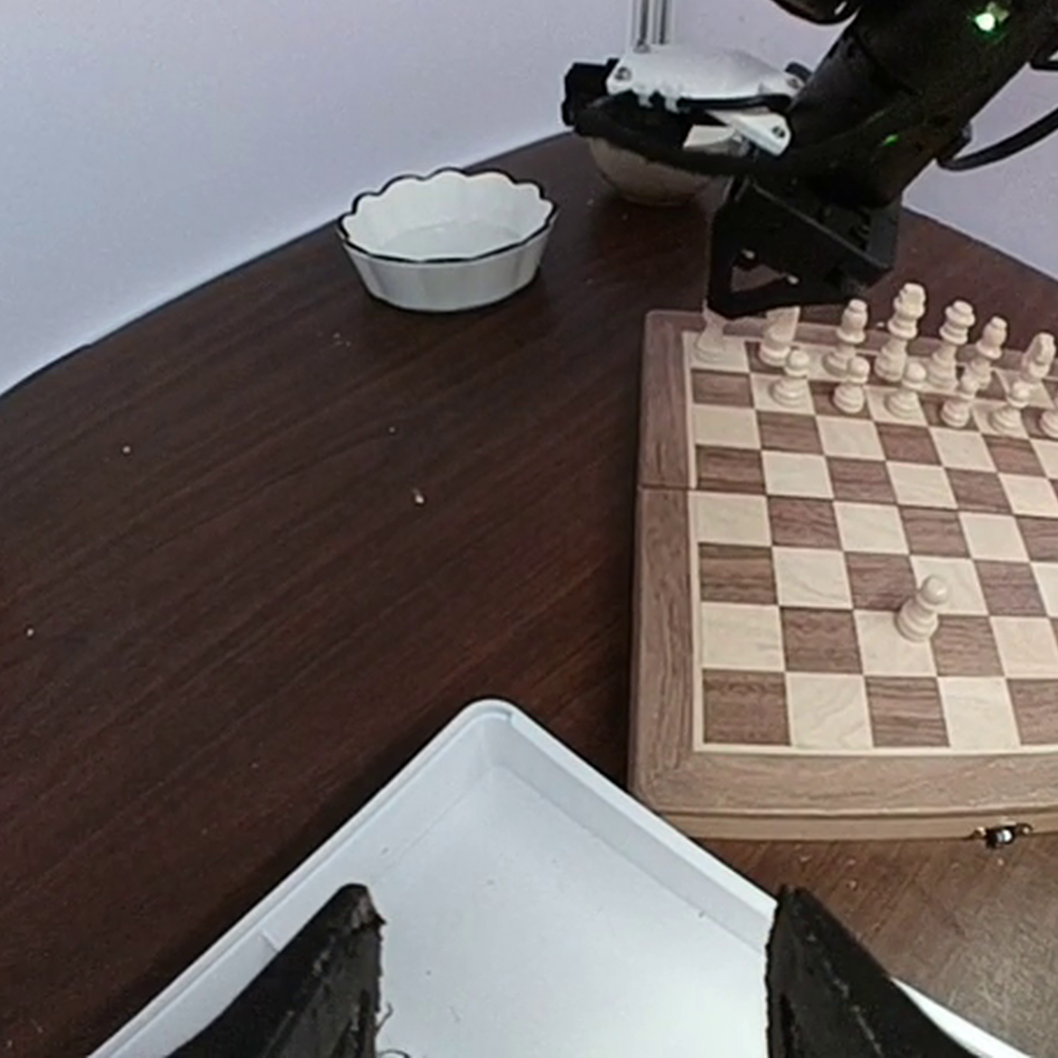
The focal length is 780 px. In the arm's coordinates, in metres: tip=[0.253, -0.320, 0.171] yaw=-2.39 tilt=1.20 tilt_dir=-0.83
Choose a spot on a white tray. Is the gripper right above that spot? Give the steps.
White tray: at (559, 924)
Going straight down, the gripper lands at: (567, 1047)
Offset right in the picture ≈ -0.003 m
Offset up in the picture ≈ 0.041 m
Picture right, in the arm's axes = (cos(yaw), sin(yaw)) = (cos(-2.39), sin(-2.39)) = (-0.731, -0.683)
Picture up, in the arm's axes = (-sin(yaw), cos(yaw)) = (0.683, -0.731)
Move = offset right × picture right + offset up × picture up = -0.003 × (-0.731, -0.683) + 0.041 × (0.683, -0.731) = (0.030, -0.028) m
Target = tip + move = (0.253, -0.320) + (0.030, -0.028) = (0.283, -0.348) m
Distance to move = √(0.030² + (-0.028)²) = 0.041 m
Lined up (within 0.02 m)? 0.041 ≥ 0.02, so no
